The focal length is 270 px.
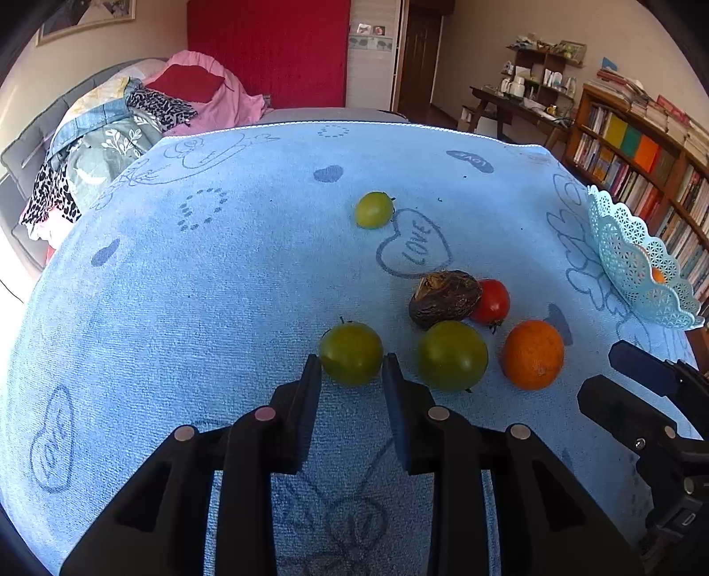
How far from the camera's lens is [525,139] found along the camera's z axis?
1836 mm

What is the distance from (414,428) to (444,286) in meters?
0.083

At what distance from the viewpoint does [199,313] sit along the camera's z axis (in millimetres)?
145

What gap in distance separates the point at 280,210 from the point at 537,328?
0.202 meters

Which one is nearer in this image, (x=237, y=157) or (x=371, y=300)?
(x=371, y=300)

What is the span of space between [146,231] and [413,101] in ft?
17.924

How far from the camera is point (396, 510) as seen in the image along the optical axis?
9.1 centimetres

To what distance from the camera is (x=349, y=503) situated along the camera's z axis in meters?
0.093

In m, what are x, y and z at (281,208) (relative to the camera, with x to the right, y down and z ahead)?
(-0.058, -0.070, 0.215)

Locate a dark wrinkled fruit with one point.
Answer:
(444,299)

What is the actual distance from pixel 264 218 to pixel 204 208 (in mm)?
67

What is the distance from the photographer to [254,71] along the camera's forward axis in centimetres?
197.7

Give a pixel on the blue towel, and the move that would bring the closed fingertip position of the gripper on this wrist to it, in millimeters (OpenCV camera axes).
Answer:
(177, 310), offset (-107, -24, 13)

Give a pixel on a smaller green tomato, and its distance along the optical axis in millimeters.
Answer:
(375, 210), 194 millimeters

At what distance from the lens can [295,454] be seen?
0.065 m

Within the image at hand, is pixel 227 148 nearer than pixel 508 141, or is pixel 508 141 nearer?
pixel 227 148

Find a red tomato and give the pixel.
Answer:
(491, 301)

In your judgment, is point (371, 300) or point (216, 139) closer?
point (371, 300)

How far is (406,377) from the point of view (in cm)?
13.3

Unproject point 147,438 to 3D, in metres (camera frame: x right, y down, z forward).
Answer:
(-0.102, 0.073, 0.093)

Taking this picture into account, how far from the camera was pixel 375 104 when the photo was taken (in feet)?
8.664
